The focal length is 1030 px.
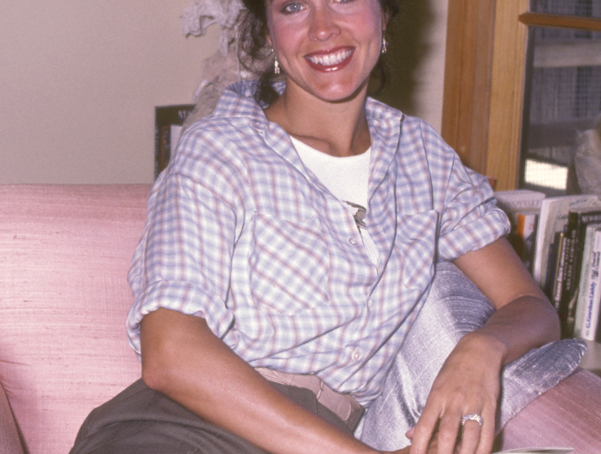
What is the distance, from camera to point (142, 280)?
1263 millimetres

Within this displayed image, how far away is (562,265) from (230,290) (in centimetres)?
88

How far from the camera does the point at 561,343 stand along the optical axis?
4.45ft

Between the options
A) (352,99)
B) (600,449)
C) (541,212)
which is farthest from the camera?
(541,212)

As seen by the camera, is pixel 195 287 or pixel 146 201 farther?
pixel 146 201

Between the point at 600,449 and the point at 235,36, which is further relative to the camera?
the point at 235,36

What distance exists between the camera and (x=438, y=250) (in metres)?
1.52

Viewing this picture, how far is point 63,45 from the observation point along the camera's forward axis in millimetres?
2460

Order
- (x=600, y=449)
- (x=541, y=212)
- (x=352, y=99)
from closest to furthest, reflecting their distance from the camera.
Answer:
(x=600, y=449) < (x=352, y=99) < (x=541, y=212)

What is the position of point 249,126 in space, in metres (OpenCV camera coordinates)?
(-0.07, -0.13, 1.37)

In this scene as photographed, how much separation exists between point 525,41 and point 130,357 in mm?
1207

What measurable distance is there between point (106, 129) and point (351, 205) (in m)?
1.32

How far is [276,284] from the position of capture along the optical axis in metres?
1.30

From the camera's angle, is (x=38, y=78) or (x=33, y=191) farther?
(x=38, y=78)

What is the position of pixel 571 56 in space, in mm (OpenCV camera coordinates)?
(576, -364, 2174)

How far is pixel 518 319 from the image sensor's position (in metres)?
1.37

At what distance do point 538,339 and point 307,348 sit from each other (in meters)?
0.31

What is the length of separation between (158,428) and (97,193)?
512 mm

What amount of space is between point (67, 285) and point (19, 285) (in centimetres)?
7

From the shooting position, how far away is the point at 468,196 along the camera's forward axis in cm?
154

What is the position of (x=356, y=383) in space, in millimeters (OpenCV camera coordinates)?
(76, 211, 1382)

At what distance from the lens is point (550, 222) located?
77.4 inches

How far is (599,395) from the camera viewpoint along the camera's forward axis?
128cm
